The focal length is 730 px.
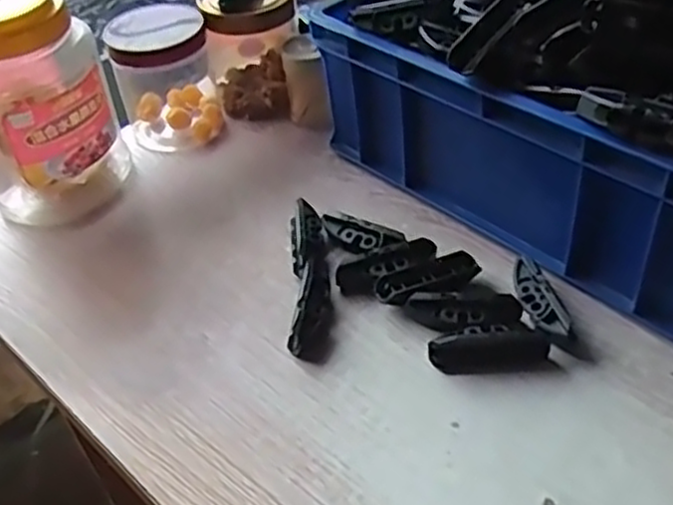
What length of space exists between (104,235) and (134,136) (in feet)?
0.41

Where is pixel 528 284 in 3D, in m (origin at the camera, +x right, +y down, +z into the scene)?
(0.124, 0.021, 0.476)

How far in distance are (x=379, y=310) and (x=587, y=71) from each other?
0.643 ft

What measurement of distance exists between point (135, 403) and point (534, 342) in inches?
9.86

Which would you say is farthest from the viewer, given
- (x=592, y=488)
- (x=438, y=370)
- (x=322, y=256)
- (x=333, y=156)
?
(x=333, y=156)

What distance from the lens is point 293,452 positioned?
418 mm

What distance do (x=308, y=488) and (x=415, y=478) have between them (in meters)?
0.06

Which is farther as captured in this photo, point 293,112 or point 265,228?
point 293,112

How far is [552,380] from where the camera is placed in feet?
1.45

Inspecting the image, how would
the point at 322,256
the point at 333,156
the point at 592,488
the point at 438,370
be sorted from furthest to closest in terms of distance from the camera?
the point at 333,156 → the point at 322,256 → the point at 438,370 → the point at 592,488

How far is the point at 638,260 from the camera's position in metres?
0.43

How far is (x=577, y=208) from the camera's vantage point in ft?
1.46

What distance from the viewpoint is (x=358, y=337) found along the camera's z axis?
47.3cm

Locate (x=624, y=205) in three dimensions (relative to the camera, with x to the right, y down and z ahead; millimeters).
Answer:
(164, -27, 418)

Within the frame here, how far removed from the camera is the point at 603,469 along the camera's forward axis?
0.40m

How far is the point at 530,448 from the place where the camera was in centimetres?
41.1

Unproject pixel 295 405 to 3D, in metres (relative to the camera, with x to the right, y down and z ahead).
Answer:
(-0.025, 0.093, 0.442)

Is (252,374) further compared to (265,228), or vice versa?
(265,228)

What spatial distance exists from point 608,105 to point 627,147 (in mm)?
26

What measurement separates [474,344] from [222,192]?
0.28 m

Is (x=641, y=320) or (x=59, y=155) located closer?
(x=641, y=320)

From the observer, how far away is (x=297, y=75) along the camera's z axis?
0.63 metres

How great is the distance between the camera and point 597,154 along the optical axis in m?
0.41
